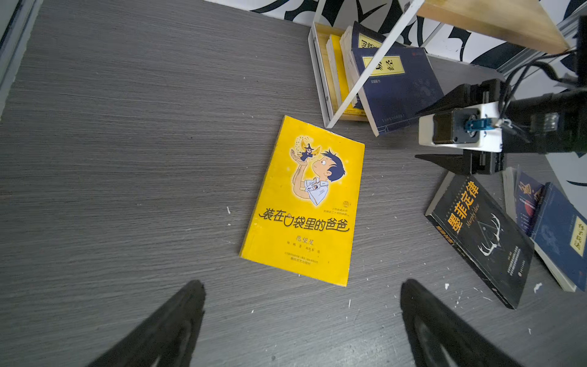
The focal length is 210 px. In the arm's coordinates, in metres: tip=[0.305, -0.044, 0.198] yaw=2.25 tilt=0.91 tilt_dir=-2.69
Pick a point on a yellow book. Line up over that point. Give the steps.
Yellow book: pixel (305, 203)
Going straight down, the gripper lands at: (257, 280)
Offset right in the picture ~ 0.060 m
Offset up in the picture ~ 0.094 m
Picture right, in the arm's axes = (cos(yaw), sin(yaw)) = (cos(2.25), sin(2.25)) = (-0.628, 0.778)
Picture up, in the arm's axes = (-sin(yaw), cos(yaw)) = (-0.778, -0.628)
Move = offset right * picture right + offset up * picture up = 0.060 * (-0.628, 0.778) + 0.094 * (-0.778, -0.628) = (-0.111, -0.012) m
Goal = tip + move = (0.305, -0.044) + (-0.111, -0.012) = (0.194, -0.056) m
Length of the move = sqrt((-0.111)**2 + (-0.012)**2) = 0.112 m
Already lined up (within 0.02 m)? 0.112 >= 0.02, so no
